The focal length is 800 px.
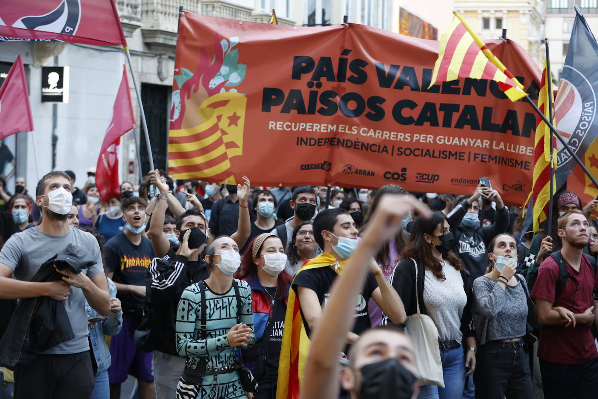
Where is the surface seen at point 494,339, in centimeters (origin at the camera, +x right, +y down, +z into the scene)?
(135, 97, 554)

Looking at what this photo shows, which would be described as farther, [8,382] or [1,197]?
[1,197]

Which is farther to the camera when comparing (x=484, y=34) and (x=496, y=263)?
(x=484, y=34)

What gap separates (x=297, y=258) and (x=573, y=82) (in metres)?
2.82

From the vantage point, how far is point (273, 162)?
6.98 m

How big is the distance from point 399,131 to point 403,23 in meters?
35.0

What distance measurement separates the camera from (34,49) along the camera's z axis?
651 inches

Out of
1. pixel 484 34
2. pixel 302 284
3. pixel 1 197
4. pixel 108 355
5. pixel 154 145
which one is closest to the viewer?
pixel 302 284

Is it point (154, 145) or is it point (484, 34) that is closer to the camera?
point (154, 145)

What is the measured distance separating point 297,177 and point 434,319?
2323 mm

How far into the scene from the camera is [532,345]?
591 cm

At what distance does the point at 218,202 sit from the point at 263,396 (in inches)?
205

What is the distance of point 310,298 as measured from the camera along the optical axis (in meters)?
4.32

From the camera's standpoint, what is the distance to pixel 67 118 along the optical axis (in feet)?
57.7

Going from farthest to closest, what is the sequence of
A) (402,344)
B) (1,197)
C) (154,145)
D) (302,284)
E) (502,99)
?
(154,145) → (1,197) → (502,99) → (302,284) → (402,344)

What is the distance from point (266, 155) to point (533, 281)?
2.46 meters

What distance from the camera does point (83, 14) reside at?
21.8 ft

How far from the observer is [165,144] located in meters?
22.0

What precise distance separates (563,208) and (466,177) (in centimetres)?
92

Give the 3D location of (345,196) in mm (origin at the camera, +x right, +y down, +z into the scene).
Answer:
(752, -46, 12984)

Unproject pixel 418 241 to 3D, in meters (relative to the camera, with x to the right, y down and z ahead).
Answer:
(0.78, 0.28, 5.20)

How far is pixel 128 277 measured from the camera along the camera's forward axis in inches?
263

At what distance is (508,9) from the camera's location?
65.9 m
